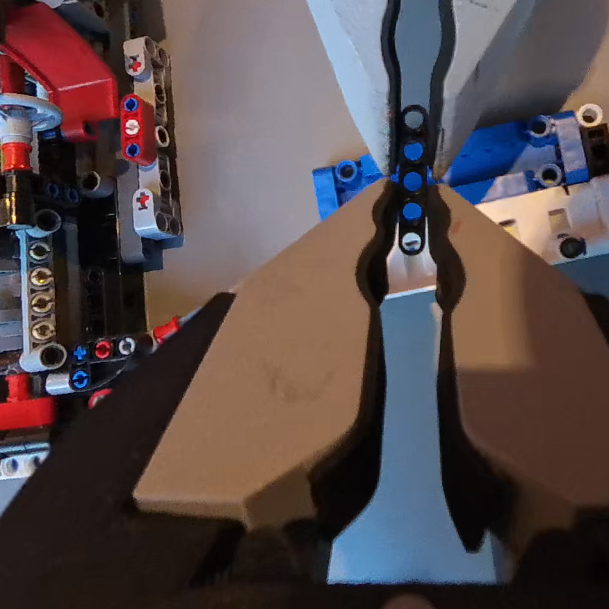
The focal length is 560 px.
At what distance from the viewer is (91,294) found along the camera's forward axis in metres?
0.20

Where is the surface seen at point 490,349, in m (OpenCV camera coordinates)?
(0.029, 0.006, 0.082)

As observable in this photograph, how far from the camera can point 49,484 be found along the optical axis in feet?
0.25

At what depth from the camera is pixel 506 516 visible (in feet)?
0.23

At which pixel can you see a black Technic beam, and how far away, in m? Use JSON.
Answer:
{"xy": [413, 151], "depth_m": 0.139}

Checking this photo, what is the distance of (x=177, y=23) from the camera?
21.7cm

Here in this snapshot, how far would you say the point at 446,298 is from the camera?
0.338 feet

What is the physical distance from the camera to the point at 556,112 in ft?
0.53

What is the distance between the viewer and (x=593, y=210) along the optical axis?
0.517ft

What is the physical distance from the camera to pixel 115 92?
19.8cm
